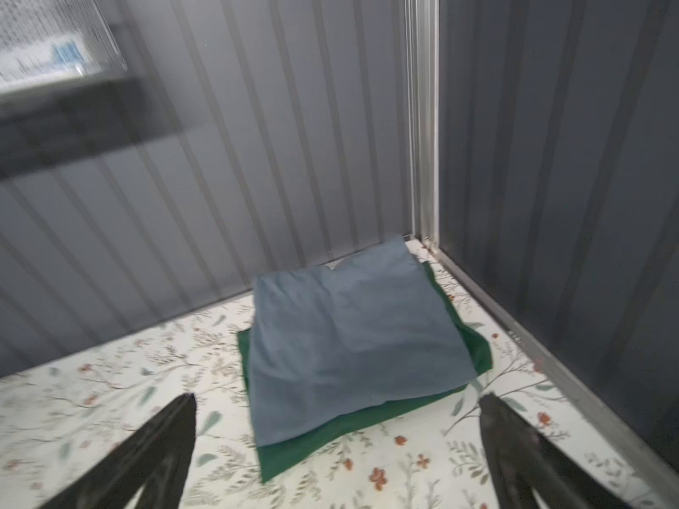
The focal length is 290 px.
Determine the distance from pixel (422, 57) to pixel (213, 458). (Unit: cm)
approximately 56.4cm

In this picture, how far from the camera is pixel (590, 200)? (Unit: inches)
approximately 10.5in

